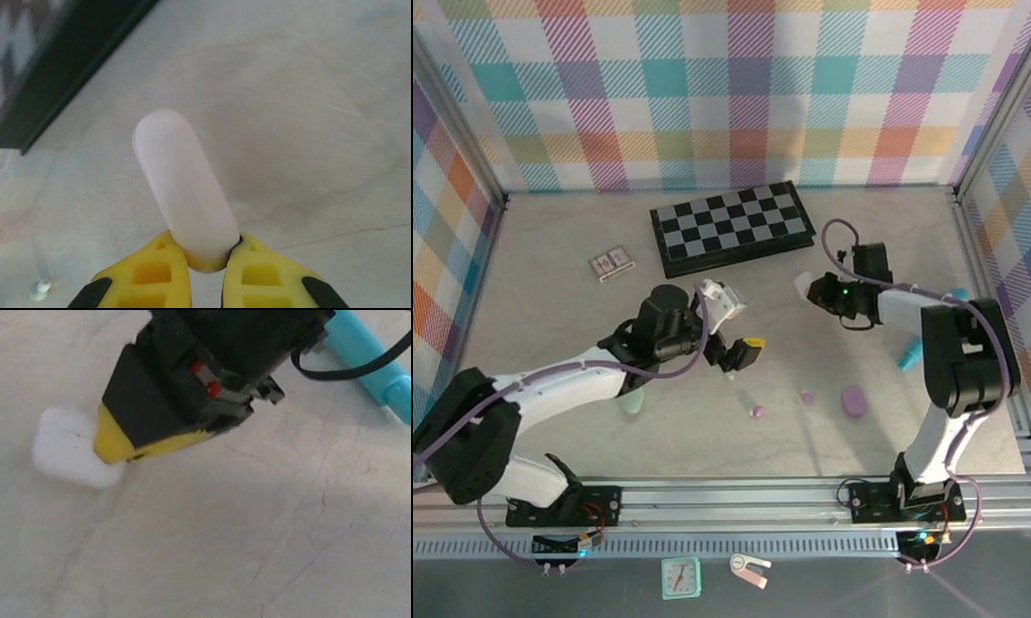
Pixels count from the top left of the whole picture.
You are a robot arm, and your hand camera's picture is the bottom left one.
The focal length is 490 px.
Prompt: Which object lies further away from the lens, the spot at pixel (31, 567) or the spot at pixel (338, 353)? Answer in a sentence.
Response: In terms of distance to the camera, between the spot at pixel (31, 567) and the spot at pixel (338, 353) the larger belongs to the spot at pixel (338, 353).

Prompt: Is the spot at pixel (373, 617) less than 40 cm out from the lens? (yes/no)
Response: Yes

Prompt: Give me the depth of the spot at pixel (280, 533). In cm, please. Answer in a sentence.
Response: From the lens, the spot at pixel (280, 533) is about 31.9 cm away.

